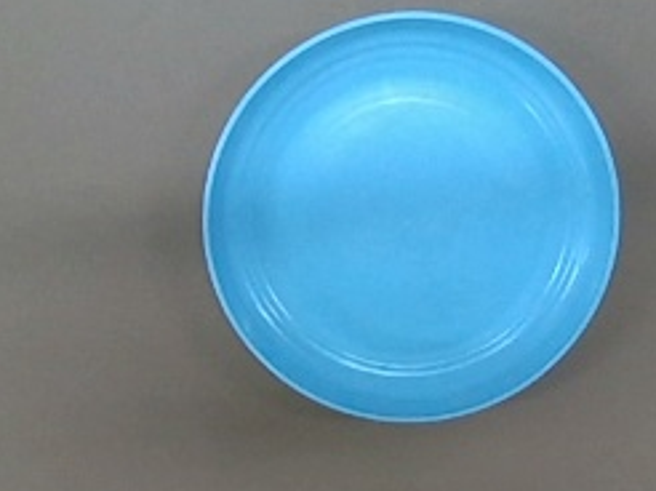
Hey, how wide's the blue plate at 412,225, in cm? 19.6
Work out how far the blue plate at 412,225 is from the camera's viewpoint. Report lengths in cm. 50.9
